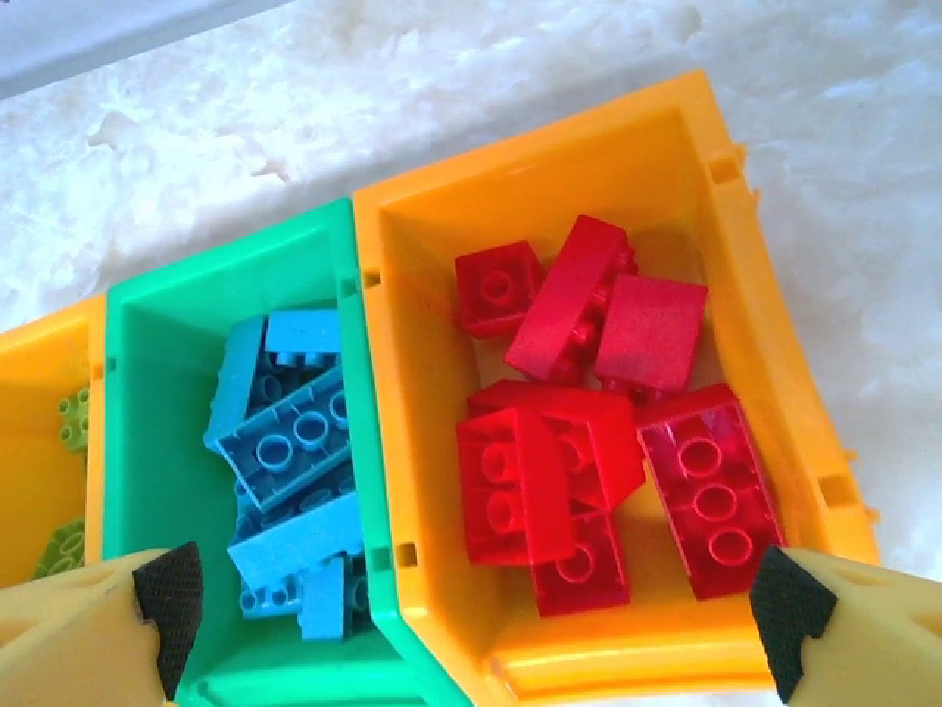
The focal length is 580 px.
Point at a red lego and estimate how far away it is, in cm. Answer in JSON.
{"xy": [554, 342], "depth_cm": 21.3}
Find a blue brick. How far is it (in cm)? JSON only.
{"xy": [296, 441], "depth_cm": 22.9}
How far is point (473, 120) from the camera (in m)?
0.29
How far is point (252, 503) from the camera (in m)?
0.23
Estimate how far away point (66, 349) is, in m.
0.28
